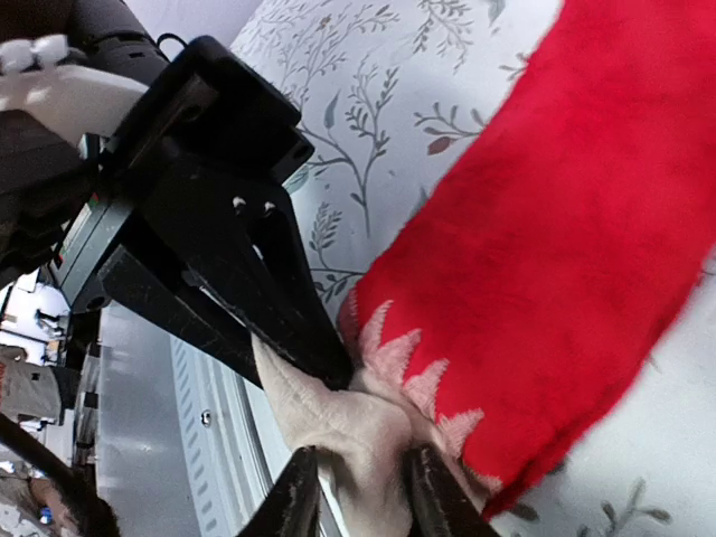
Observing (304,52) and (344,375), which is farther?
(304,52)

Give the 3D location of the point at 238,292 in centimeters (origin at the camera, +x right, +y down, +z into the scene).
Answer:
(-3.2, 0.7, 9.8)

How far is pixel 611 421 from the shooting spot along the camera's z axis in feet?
0.225

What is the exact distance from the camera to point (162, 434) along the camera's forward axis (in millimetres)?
248

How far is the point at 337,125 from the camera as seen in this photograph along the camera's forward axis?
0.191m

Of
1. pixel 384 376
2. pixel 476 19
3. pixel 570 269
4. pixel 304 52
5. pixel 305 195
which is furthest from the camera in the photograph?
pixel 304 52

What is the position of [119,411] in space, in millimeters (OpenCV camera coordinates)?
(-297, 179, 382)

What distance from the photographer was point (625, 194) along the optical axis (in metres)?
0.072

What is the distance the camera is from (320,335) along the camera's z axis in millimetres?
114

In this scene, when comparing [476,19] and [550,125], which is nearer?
[550,125]

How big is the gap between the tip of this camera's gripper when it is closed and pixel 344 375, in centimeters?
2.7

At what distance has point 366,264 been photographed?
14.3 centimetres

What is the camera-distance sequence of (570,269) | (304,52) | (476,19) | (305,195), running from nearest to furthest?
1. (570,269)
2. (476,19)
3. (305,195)
4. (304,52)

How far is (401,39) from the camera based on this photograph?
176 millimetres

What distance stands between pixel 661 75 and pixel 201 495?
27.5cm

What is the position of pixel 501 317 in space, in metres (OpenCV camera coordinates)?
(0.034, 0.012, 0.086)

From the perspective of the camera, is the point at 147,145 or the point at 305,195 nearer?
the point at 147,145

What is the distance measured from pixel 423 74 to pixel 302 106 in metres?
0.104

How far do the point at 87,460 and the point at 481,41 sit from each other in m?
0.916

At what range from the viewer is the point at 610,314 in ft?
0.233

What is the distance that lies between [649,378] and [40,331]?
3.615 metres

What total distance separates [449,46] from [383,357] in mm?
133

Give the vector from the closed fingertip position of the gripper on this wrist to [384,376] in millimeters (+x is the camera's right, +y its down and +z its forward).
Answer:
(5, -22, 10)

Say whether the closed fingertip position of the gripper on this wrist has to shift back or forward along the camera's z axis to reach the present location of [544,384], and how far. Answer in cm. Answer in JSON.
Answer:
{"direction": "back", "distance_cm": 1.8}

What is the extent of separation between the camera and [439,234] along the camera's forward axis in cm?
10.8

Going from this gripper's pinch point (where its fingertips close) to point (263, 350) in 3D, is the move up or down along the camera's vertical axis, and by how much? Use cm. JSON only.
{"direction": "up", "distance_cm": 2.7}

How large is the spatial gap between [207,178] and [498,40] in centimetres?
12.1
